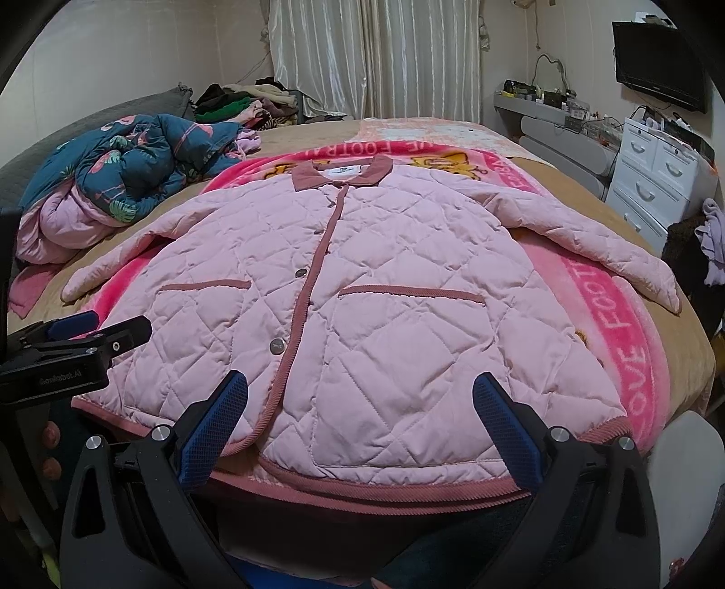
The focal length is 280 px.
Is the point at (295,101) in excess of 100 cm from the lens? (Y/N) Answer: Y
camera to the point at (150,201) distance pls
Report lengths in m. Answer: roughly 0.729 m
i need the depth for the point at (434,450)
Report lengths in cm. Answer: roughly 15.6 cm
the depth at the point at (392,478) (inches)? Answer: roughly 6.0 in
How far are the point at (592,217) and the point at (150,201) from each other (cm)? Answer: roughly 130.7 cm
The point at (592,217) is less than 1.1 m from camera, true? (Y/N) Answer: Y
